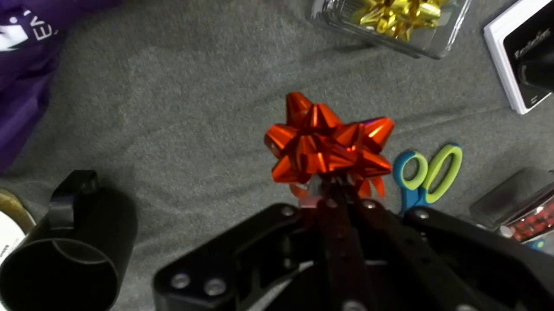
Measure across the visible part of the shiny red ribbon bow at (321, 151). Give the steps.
Actual size ≈ 6.3 cm
Opposite edges: (265, 135), (390, 171)
Apparent size = √((390 − 265)² + (171 − 135)²) = 130 px
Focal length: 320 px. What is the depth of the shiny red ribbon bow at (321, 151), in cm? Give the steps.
Depth = focal length × actual size / apparent size = 320 × 6.3 / 130 = 15.5 cm
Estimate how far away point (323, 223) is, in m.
0.107
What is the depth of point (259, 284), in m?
0.108
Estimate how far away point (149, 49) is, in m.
0.295
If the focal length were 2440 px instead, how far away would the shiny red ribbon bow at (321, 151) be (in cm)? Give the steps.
Depth = focal length × actual size / apparent size = 2440 × 6.3 / 130 = 118.2 cm
